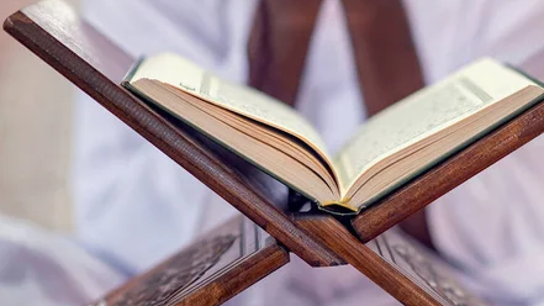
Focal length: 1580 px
Query: What's the range from the camera to the open book?
Result: 1.01 m
Query: In terms of distance from the camera, by what margin does the surface at <165, 41> exceed the surface at <248, 204>?
Result: 0.46 m
Query: If you measured straight from the open book at <369, 146> to the surface at <248, 204> with a ruler, what would you get?
Result: 0.12 m
Query: How far does the camera sit from the surface at <143, 177>?
Result: 1.36 m
